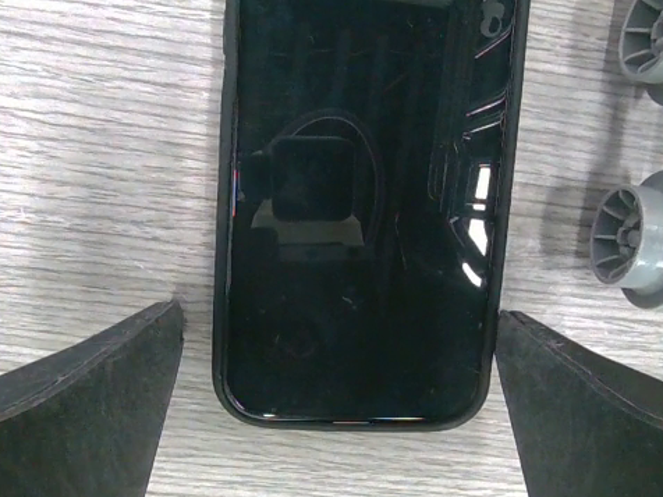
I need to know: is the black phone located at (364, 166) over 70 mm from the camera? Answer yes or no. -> yes
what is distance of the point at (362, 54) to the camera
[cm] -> around 14 cm
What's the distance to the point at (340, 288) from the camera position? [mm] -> around 149 mm
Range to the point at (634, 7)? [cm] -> around 14 cm
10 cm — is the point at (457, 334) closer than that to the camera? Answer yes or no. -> no
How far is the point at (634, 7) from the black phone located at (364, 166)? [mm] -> around 81 mm
